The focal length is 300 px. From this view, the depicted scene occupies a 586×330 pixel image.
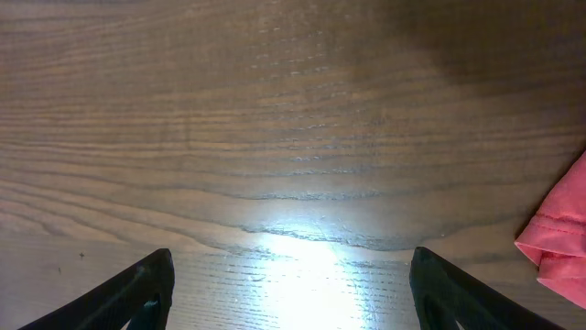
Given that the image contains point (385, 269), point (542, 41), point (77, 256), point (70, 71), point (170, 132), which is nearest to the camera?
point (542, 41)

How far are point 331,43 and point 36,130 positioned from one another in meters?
0.284

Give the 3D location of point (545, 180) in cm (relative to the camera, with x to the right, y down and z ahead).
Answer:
(14.4, 0.9, 16.6)

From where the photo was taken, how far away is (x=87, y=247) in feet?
0.916

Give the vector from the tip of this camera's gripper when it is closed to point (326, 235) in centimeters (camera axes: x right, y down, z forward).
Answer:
(2.6, 1.5, 11.4)

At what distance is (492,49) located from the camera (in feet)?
0.541

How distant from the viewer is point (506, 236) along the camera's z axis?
176 mm

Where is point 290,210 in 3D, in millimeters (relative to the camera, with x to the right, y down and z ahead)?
(0, 33, 214)

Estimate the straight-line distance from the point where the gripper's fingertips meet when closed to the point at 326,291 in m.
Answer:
0.136

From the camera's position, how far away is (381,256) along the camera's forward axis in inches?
7.85

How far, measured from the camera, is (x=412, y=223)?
0.190 meters

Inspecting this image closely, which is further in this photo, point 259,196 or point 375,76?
point 259,196

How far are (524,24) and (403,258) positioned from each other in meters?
0.152

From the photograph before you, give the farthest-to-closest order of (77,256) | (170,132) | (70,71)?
(77,256), (70,71), (170,132)

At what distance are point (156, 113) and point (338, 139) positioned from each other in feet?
0.478

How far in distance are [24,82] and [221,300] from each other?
26.8 centimetres

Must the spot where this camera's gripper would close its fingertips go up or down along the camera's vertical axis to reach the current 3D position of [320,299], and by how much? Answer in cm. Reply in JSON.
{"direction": "down", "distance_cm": 6.4}

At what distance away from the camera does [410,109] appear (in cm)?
18.1

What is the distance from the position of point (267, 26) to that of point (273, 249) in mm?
159

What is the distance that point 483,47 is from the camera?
16.6 centimetres

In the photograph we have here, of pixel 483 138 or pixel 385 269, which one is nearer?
pixel 483 138

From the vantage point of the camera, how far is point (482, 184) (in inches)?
6.91

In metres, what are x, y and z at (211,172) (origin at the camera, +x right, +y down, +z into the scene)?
(-0.061, 0.007, 0.229)

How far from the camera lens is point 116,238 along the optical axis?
26.7 centimetres

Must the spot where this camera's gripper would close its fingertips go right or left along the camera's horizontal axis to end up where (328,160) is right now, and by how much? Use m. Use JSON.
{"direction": "right", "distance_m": 0.026}

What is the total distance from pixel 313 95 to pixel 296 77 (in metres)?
0.017

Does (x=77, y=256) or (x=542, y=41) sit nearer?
(x=542, y=41)
